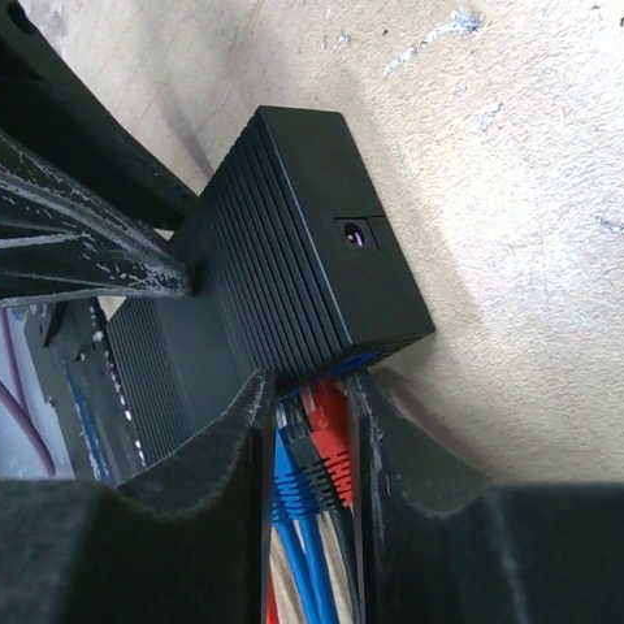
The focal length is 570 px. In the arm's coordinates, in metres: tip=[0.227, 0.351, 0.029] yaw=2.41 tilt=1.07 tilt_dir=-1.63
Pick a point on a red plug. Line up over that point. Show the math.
Red plug: pixel (323, 397)
Where the gripper would land: (328, 416)
Offset right in the picture ≈ -0.003 m
Offset up in the picture ≈ 0.006 m
Picture right, in the arm's axes = (cos(yaw), sin(yaw)) = (cos(2.41), sin(2.41)) = (-0.744, 0.668)
Picture up, in the arm's axes = (-sin(yaw), cos(yaw)) = (-0.668, -0.744)
Move = offset right · picture right + offset up · picture up = -0.003 · (-0.744, 0.668) + 0.006 · (-0.668, -0.744) = (-0.002, -0.006) m
Target = tip + move = (0.227, 0.351) + (-0.002, -0.006) = (0.225, 0.345) m
Length of the move = √((-0.002)² + (-0.006)²) = 0.006 m
Lined up before moving (within 0.02 m)? 0.006 < 0.02, so yes
